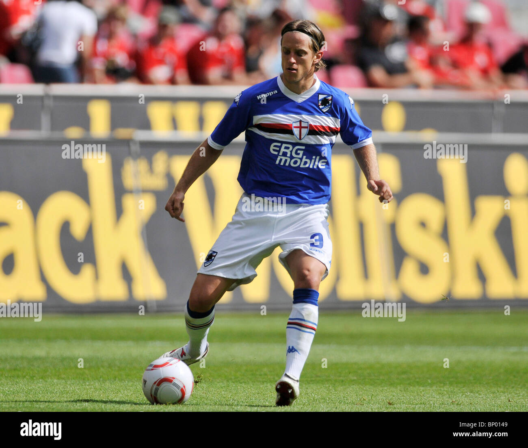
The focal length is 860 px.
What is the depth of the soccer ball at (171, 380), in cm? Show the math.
Opposite edges: (142, 380), (194, 380)
Actual size ≈ 33.2 cm
Size in the image = 194 - 142 = 52 px
Distance from the camera = focal length × actual size / size in the image = 860 × 33.2 / 52 = 549.1 cm
